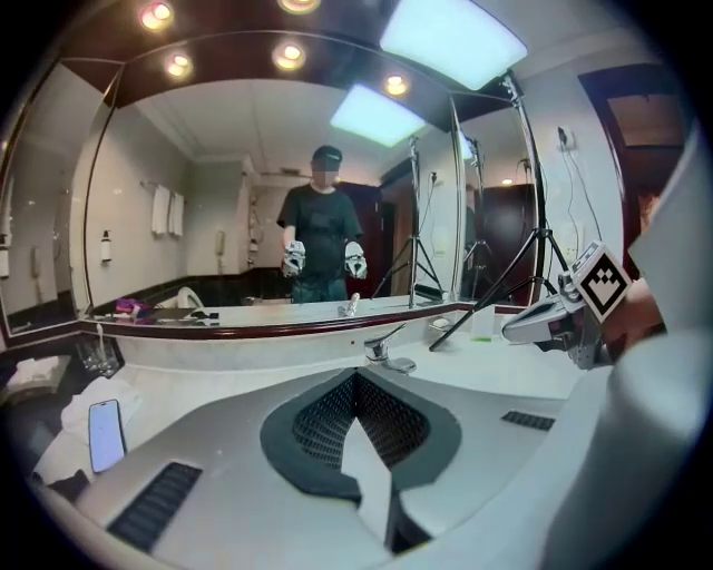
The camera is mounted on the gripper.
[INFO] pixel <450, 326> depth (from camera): 53.1cm.
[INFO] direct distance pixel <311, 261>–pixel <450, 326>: 85.3cm.
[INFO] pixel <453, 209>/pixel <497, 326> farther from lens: Pixel <453, 209>.
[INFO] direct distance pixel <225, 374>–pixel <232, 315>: 48.2cm.
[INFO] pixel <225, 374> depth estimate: 34.8cm.
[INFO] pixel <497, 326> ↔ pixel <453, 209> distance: 74.3cm.
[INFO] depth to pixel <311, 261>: 104.8cm.
